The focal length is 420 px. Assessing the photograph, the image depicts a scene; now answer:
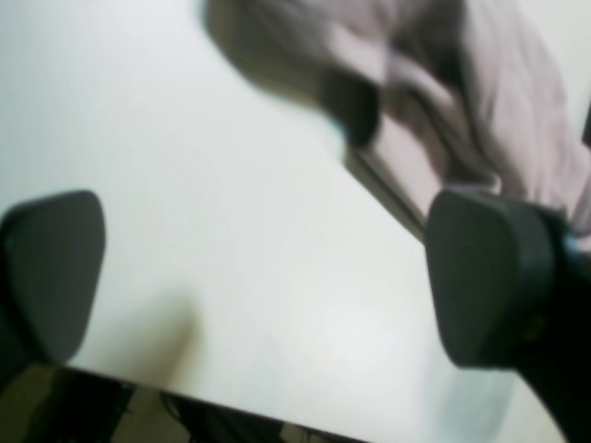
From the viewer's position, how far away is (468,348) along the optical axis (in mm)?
80

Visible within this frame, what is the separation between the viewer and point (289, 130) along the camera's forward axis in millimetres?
194

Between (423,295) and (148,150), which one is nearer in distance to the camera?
(148,150)

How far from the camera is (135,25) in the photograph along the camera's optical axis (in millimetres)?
147

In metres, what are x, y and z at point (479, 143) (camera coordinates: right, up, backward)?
(0.110, 0.047, -0.260)

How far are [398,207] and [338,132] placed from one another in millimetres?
66

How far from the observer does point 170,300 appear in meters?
0.169

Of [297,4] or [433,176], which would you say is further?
[433,176]

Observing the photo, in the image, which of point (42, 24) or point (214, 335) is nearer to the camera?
point (42, 24)

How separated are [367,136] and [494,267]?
161 millimetres

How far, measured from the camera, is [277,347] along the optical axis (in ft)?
0.686

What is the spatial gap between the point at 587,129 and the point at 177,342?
1.391 ft

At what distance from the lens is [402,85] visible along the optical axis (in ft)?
0.759

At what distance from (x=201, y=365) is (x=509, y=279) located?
148 millimetres

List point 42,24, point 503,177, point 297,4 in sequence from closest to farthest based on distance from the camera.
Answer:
point 42,24
point 297,4
point 503,177

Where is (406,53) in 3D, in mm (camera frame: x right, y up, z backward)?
(60, 91, -235)

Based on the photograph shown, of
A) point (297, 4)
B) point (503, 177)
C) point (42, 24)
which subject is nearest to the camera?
point (42, 24)

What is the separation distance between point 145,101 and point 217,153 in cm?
3.5

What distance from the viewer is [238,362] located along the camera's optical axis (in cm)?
19.6

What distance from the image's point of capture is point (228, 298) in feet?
0.613

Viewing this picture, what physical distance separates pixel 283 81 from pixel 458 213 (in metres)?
0.125

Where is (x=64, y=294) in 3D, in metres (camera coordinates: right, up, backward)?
(-0.046, -0.015, -0.080)

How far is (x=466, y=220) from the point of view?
0.084 m
